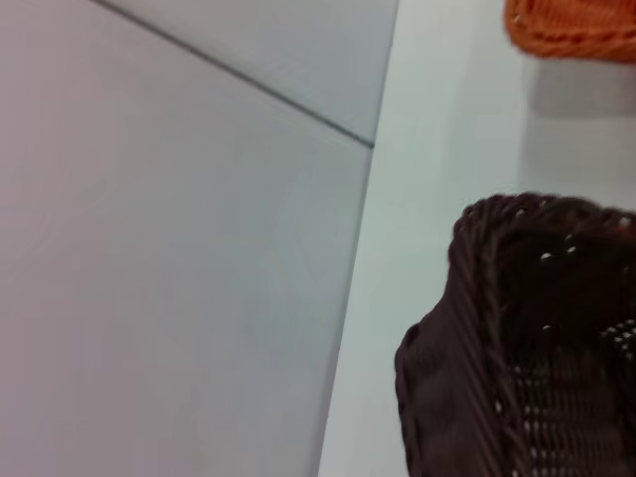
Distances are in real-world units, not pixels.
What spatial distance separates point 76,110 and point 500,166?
0.280m

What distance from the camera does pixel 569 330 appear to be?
37.2 cm

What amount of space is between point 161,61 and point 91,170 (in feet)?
0.275

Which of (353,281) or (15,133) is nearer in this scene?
(15,133)

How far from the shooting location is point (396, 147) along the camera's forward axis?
0.528m

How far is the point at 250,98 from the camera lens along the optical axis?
454mm

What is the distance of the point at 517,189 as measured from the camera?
44.0cm

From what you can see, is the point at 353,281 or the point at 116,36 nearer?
the point at 116,36

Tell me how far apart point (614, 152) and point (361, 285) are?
21.3 centimetres

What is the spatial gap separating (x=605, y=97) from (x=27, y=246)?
0.357 m

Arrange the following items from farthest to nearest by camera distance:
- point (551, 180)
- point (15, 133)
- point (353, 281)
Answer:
point (353, 281), point (551, 180), point (15, 133)

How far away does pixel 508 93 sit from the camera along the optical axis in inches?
18.25

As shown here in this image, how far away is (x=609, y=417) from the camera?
14.21 inches

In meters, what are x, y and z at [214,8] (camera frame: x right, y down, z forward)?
(-0.069, -0.153, 0.428)

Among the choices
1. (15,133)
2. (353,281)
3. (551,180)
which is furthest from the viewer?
(353,281)

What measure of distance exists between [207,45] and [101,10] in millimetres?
76

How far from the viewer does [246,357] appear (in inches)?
18.25

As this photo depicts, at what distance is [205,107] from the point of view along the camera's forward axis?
428mm

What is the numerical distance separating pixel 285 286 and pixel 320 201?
0.246 feet

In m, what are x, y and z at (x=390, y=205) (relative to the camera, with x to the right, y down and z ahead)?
(0.058, -0.027, 0.519)

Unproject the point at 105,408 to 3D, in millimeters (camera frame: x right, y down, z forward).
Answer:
(-126, 101, 385)

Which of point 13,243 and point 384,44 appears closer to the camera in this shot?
point 13,243

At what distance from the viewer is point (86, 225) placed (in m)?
0.371
